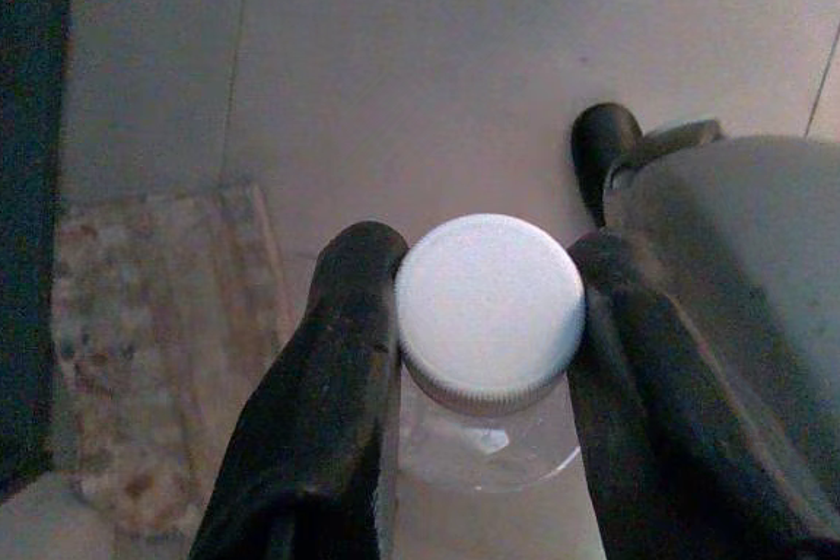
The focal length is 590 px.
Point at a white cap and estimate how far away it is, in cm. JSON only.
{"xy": [490, 308], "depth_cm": 8.3}
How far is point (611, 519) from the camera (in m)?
0.075
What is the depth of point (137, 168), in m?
0.656
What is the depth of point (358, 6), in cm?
59.8
